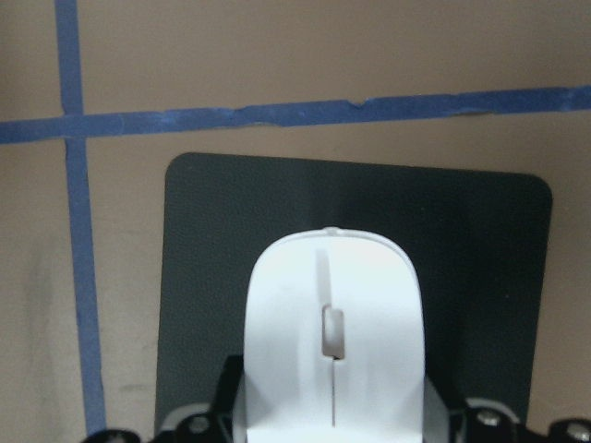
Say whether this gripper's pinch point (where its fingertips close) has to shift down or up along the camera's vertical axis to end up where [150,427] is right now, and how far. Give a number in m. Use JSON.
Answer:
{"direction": "down", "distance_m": 0.036}

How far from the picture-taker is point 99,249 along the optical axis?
0.632ft

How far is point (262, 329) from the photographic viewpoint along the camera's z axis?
0.137 m

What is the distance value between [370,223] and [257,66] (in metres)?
0.083

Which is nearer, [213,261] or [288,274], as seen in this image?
[288,274]

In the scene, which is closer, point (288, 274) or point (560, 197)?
point (288, 274)

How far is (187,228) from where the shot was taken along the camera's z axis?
189 millimetres

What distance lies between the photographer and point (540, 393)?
18.5 centimetres

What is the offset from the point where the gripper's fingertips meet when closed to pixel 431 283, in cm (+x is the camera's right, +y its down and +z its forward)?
(4.6, -3.2, 2.5)

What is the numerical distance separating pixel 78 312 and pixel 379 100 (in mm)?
165

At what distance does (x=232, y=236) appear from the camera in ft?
0.618

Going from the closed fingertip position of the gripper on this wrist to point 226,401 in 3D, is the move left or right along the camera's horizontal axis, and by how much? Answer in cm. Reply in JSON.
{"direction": "left", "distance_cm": 3.2}

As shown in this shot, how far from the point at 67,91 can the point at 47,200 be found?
50 mm

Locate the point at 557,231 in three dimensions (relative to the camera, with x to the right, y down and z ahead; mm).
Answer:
(109, 5, 180)

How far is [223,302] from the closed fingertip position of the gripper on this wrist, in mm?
59

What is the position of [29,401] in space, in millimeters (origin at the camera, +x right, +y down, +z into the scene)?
(-128, 86, 199)

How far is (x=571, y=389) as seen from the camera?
0.604 ft

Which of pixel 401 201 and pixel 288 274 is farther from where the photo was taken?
pixel 401 201

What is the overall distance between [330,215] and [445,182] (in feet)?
0.167

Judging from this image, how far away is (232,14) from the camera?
0.183 m

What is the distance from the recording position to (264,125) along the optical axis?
0.185m

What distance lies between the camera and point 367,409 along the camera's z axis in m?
0.136

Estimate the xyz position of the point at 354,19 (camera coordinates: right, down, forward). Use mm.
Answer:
(22, -84, 180)

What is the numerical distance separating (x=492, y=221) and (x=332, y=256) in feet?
0.281

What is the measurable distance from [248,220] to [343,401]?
3.37 inches
